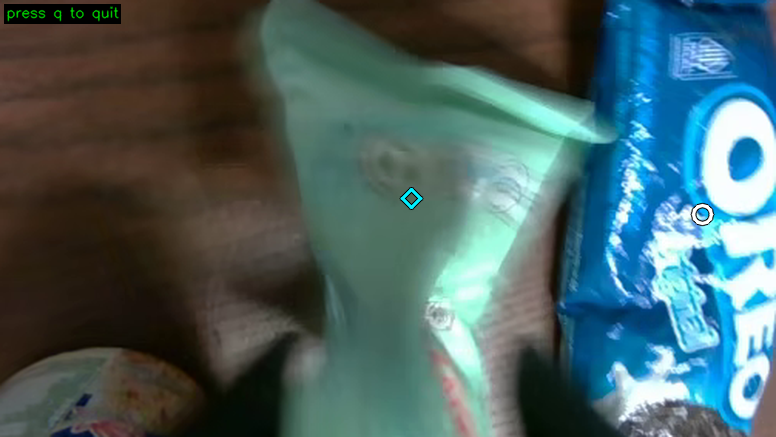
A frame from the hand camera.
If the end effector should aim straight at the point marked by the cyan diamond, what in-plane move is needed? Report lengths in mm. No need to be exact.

About 5 mm to the right and 12 mm up.

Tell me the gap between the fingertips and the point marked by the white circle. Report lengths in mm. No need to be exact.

Close to 89 mm.

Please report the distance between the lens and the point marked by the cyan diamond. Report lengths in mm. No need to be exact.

129 mm or so.

